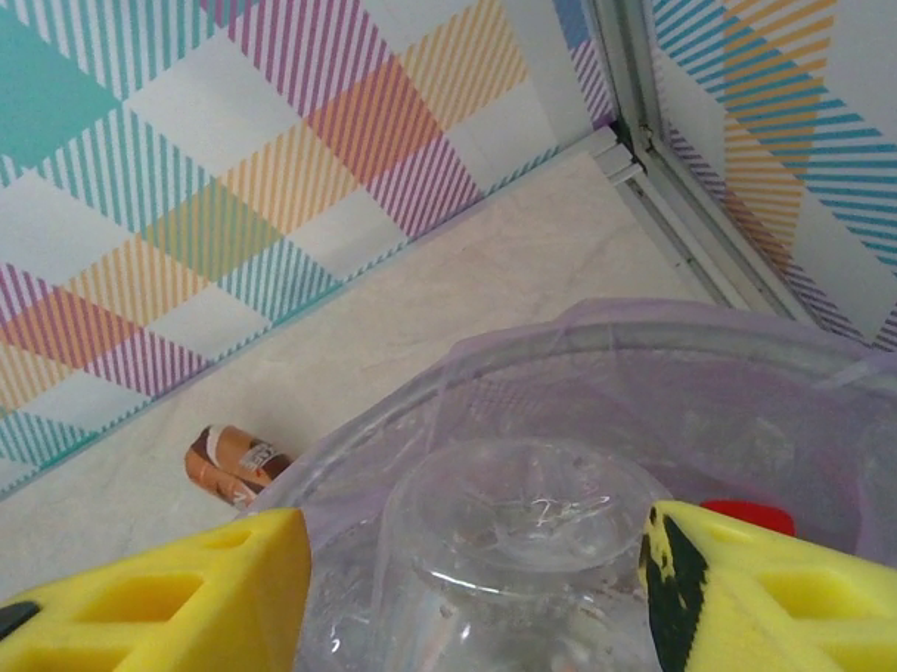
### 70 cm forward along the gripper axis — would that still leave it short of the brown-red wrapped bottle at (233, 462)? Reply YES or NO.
NO

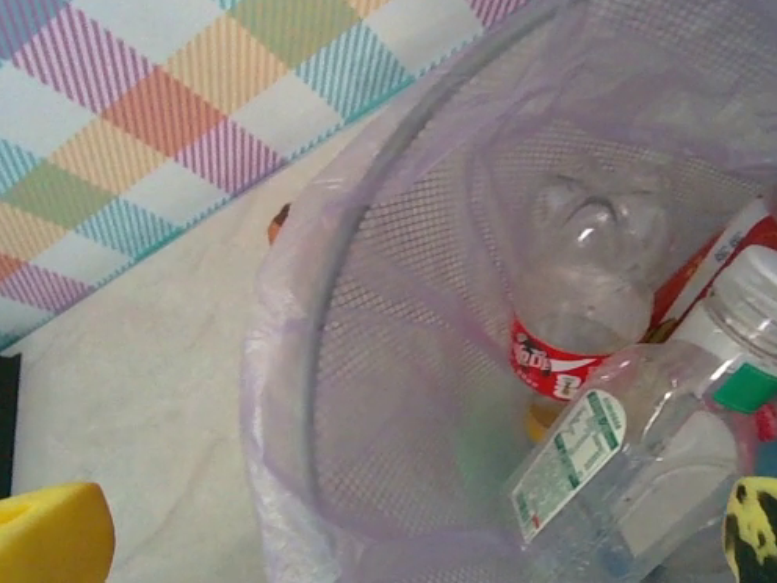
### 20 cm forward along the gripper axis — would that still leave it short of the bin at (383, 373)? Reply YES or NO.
NO

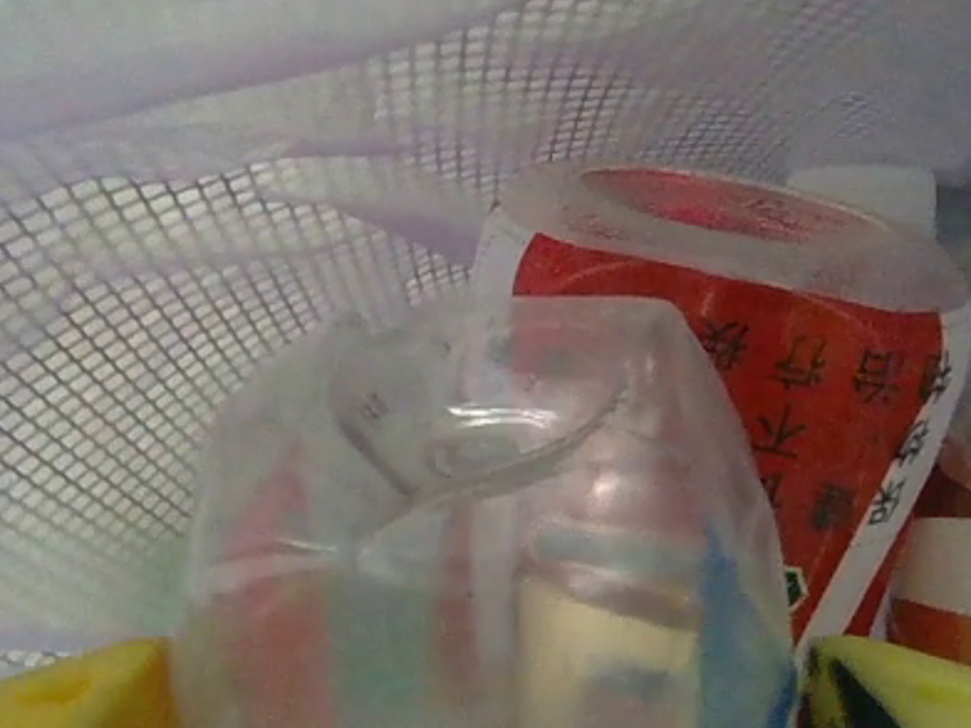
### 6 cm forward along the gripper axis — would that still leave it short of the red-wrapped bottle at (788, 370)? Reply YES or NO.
NO

